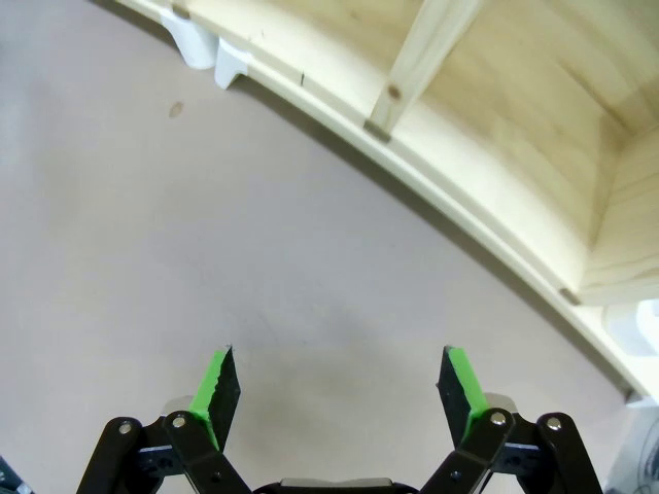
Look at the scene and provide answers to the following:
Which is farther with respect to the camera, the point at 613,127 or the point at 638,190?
the point at 613,127

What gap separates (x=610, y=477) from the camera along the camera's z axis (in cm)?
28.6

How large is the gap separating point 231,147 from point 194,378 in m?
0.181

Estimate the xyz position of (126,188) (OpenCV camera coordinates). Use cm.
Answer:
(-16.5, -5.4, 26.8)

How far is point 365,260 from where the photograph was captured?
0.935 feet

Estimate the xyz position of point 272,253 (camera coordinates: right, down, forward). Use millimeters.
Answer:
(-43, -2, 276)

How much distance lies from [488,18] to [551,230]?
0.640 feet

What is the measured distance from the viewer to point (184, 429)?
0.089m

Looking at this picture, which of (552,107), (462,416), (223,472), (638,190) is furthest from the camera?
(552,107)

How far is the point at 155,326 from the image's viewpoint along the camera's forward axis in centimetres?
25.4

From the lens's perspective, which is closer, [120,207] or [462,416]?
[462,416]

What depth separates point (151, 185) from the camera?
0.892 ft

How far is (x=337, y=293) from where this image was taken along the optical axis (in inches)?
10.94

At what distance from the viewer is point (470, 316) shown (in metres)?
0.290

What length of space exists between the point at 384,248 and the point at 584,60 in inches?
9.90

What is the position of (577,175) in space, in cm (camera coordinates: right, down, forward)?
(20.1, -6.6, 25.2)

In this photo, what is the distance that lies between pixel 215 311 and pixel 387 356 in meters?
0.133

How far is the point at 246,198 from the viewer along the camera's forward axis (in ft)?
0.920

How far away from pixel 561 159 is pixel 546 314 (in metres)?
0.141

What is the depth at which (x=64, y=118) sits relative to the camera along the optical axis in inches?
10.63

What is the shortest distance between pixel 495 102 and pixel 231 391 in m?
0.266

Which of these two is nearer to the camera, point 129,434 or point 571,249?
point 129,434

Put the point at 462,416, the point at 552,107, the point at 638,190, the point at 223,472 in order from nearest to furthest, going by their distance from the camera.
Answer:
1. the point at 223,472
2. the point at 462,416
3. the point at 638,190
4. the point at 552,107
